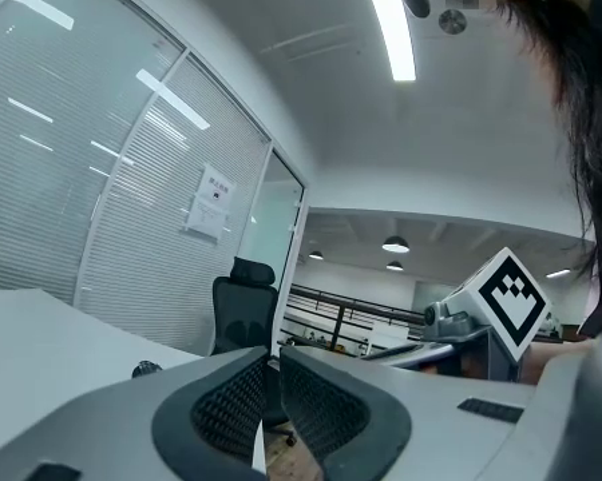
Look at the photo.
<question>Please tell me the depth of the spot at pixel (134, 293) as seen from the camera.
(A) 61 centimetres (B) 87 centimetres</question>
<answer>(B)</answer>
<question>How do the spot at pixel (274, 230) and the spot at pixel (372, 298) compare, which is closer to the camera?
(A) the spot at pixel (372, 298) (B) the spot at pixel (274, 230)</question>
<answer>(B)</answer>
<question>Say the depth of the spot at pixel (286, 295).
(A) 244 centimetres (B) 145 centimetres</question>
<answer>(A)</answer>
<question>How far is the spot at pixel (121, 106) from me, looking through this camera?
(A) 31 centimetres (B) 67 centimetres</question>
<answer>(B)</answer>
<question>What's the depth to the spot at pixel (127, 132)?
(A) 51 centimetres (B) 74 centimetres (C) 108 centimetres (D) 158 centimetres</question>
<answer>(B)</answer>
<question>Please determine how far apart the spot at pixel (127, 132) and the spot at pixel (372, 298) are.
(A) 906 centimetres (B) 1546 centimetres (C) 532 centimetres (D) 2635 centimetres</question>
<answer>(C)</answer>
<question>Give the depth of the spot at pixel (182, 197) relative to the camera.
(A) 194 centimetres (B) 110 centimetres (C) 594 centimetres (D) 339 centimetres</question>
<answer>(B)</answer>
